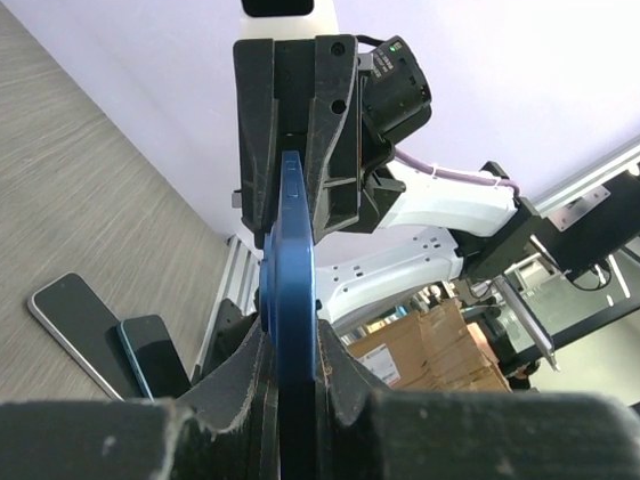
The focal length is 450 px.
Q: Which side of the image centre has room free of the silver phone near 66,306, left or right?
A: right
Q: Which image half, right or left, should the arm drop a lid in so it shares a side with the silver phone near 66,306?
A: left
